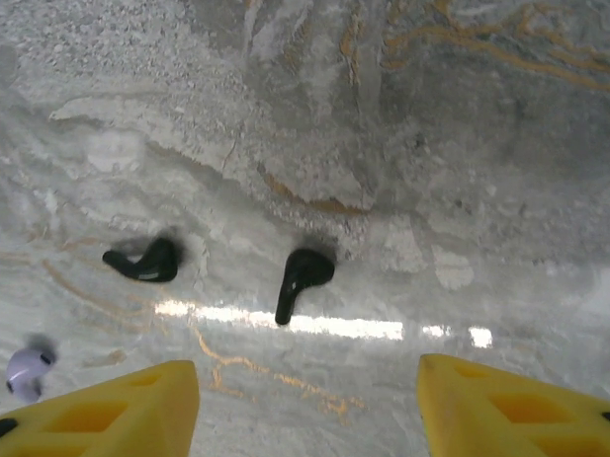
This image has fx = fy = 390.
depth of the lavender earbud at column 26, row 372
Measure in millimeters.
166 mm.
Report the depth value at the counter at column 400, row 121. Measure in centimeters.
11.7 cm.
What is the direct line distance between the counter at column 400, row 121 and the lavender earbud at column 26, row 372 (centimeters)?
18.5 cm.
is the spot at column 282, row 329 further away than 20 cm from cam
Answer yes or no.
No.
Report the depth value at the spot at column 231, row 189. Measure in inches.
5.3 in.
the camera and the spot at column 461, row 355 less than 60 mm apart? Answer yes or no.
No.
